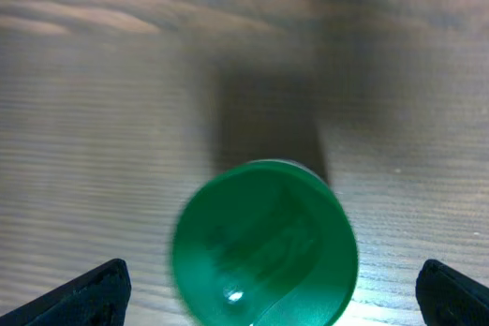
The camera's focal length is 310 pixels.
[request] What translation, sideways and vertical only, points the jaws at the green disc? Use cm. Format: JSON Positive means right and up.
[reply] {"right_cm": -0.1, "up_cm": 0.4}
[request] Along the gripper's pointing direction, how far is the fingertip plane from the green disc? Use cm. Format: JSON
[reply] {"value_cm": 0.7}
